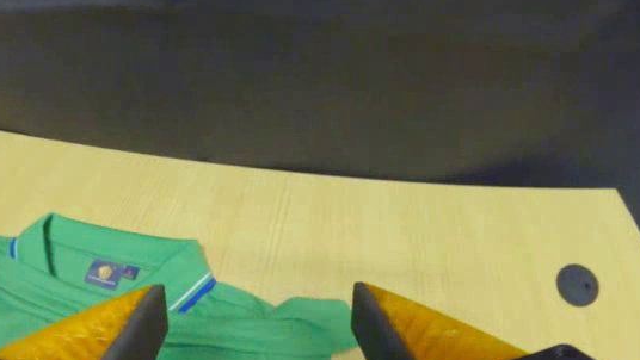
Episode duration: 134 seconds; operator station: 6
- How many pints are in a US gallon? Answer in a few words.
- 8 pints
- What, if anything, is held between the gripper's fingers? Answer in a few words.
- Nothing that can be seen.
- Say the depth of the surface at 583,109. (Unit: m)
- 0.307 metres
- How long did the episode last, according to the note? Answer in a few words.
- 134 seconds
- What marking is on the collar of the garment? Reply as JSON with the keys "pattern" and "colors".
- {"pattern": "stripes", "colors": ["blue", "white"]}
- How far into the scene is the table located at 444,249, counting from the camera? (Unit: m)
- 0.320 metres
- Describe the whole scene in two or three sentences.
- A green collared shirt lies on a pale wooden table, with two orange and dark gripper fingers reaching in from the bottom of the view. The table has a round dark piece near its right side. Behind the table is a plain dark backdrop.
